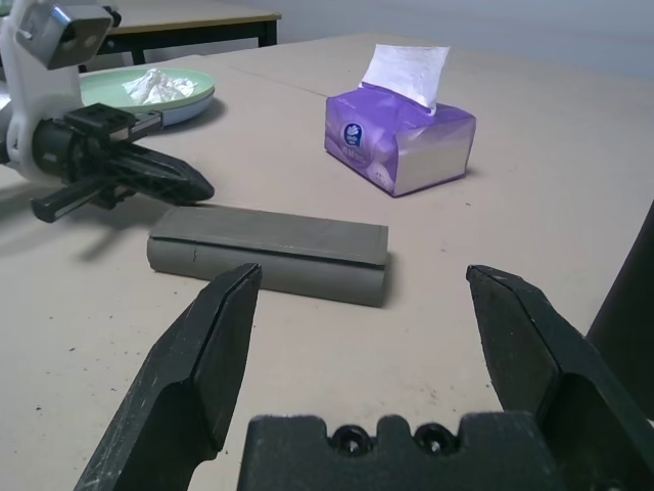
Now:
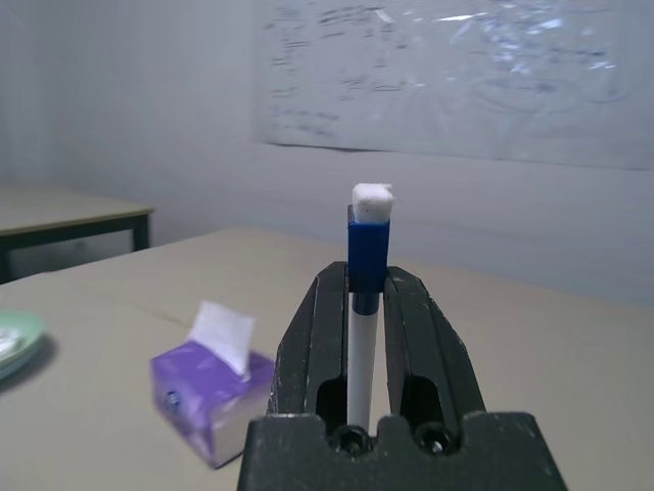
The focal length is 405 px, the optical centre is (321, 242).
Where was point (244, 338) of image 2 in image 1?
[433, 72]
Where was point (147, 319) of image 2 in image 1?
[299, 93]
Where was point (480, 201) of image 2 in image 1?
out of view
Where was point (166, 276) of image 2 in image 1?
[307, 65]
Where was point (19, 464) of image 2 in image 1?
[222, 171]
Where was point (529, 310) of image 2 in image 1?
out of view
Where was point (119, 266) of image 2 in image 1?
[260, 55]
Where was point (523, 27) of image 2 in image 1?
out of view
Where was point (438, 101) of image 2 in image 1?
out of view
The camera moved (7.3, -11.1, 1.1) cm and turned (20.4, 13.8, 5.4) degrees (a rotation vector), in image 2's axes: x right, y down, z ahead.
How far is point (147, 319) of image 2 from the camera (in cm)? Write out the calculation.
Same point in image 1: (299, 93)
Lens distortion: small
With the camera's turn undone = (299, 93) rotated by (-20.4, -13.8, -5.4) degrees = (194, 248)
Parallax in y = 248 - 319 = -71 px
Pixels from centre = 248 - 242 = 6 px
Depth = (focal length × move down - pixels from centre × move ahead) / parallax = (405 × (-11.1) - 6 × 1.1) / (-71) = (-4495.5 - 6.6) / (-71) = -4502.1 / (-71) = 63.4 cm
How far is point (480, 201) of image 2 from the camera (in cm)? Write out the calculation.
Same point in image 1: out of view, so can't triangulate
Depth by eye ≈ 124.6 cm
